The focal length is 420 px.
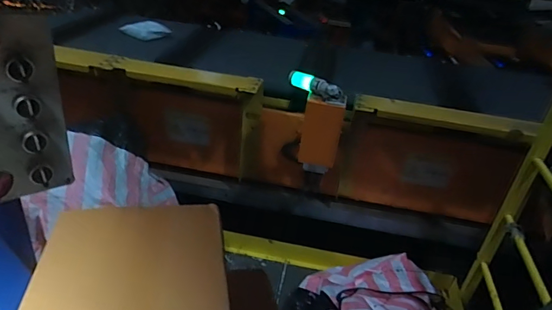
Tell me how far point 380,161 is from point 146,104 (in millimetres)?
1008

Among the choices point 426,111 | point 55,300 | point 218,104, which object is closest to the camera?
point 55,300

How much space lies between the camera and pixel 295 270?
1938 mm

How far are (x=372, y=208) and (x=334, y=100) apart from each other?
0.746m

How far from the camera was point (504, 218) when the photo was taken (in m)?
1.590

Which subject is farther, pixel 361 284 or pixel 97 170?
pixel 361 284

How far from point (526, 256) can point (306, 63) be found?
51.12 inches

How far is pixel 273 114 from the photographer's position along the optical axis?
5.671 ft

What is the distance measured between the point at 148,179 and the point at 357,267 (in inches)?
38.20

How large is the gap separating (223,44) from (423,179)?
1068 millimetres

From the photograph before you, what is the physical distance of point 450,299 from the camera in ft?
6.090

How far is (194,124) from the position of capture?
1824mm

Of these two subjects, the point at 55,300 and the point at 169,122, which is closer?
the point at 55,300

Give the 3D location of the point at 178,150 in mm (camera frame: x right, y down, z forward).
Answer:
(-437, -18, 1890)

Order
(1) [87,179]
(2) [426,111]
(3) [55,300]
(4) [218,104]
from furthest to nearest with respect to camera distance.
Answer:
(4) [218,104], (2) [426,111], (1) [87,179], (3) [55,300]

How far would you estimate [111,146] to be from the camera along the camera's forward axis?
1.498 m

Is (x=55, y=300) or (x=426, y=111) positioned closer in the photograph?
(x=55, y=300)

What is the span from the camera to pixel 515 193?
5.087 ft

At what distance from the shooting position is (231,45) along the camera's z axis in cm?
193.1

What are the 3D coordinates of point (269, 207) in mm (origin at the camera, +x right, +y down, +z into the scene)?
(-31, 239, 1932)

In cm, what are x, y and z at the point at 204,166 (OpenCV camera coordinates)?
(-32.8, 5.1, 193.6)

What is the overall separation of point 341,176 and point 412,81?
1.602ft

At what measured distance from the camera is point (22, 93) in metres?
0.483
